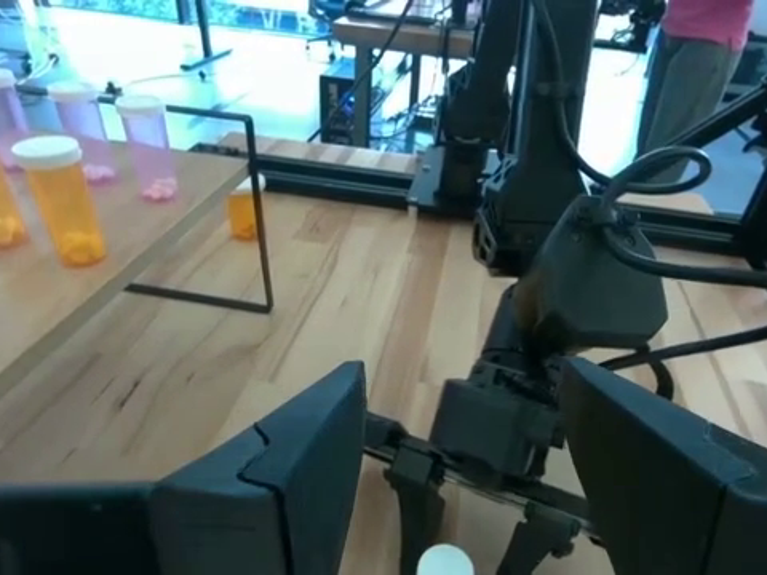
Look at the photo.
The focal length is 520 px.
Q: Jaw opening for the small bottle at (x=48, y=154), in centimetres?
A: 2.3 centimetres
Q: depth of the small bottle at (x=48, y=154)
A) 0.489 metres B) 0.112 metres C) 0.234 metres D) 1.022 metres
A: C)
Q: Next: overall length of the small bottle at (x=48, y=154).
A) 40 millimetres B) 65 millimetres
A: B)
